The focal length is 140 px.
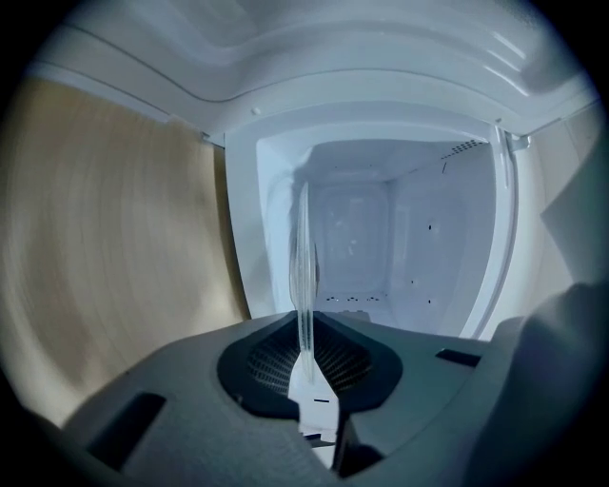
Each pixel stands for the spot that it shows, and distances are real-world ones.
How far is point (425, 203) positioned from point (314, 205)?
0.220 m

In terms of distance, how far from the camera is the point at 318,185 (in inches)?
11.76

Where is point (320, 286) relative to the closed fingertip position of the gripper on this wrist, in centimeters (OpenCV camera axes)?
(3.4, 6.7, 26.3)

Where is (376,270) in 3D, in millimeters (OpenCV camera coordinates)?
(182, 73, 339)

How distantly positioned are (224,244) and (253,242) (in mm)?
37

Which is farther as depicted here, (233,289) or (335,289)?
(335,289)

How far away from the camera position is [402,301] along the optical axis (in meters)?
0.250

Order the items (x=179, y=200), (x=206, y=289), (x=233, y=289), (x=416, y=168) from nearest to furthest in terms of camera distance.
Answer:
1. (x=179, y=200)
2. (x=206, y=289)
3. (x=233, y=289)
4. (x=416, y=168)

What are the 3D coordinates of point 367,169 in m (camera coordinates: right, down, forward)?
(0.112, -0.128, 0.227)

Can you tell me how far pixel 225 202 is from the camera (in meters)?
0.117

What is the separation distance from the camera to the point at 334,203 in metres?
0.322

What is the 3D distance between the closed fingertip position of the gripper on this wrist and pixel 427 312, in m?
0.203

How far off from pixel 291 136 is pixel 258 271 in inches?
4.04

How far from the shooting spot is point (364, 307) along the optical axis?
307mm

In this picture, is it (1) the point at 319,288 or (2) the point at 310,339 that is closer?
(2) the point at 310,339

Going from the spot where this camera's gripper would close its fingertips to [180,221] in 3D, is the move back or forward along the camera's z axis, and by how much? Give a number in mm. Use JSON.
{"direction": "back", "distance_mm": 32}

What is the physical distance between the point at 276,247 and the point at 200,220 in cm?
6.5

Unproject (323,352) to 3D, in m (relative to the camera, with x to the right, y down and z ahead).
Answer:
(0.013, 0.078, 0.086)

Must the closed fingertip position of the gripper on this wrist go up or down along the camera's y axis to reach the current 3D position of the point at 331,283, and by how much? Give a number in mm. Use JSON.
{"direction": "down", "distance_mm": 58}

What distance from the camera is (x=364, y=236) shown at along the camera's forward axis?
12.87 inches

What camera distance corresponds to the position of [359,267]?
34.5 centimetres

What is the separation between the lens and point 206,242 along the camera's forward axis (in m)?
0.100

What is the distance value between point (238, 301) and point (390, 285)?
1.089 ft

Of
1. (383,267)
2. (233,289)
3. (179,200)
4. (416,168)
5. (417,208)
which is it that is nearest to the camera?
(179,200)

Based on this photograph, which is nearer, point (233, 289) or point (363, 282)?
point (233, 289)

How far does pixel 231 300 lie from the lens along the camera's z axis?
12.5 cm

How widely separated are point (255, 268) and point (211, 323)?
63 mm
